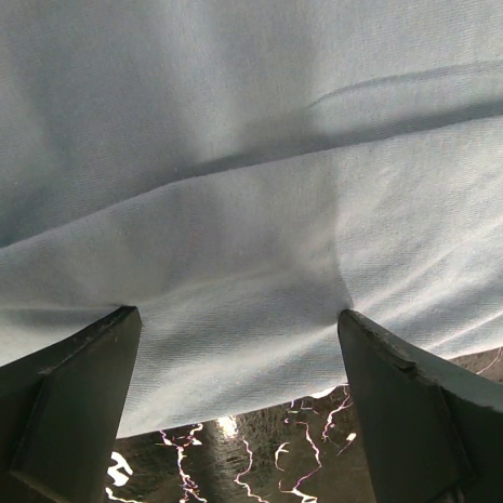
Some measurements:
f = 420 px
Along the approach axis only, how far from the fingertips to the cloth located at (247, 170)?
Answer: About 2.1 centimeters
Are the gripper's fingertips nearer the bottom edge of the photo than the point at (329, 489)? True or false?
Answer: False
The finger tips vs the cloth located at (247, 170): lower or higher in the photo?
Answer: Lower
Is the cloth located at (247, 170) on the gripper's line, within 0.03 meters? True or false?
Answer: False
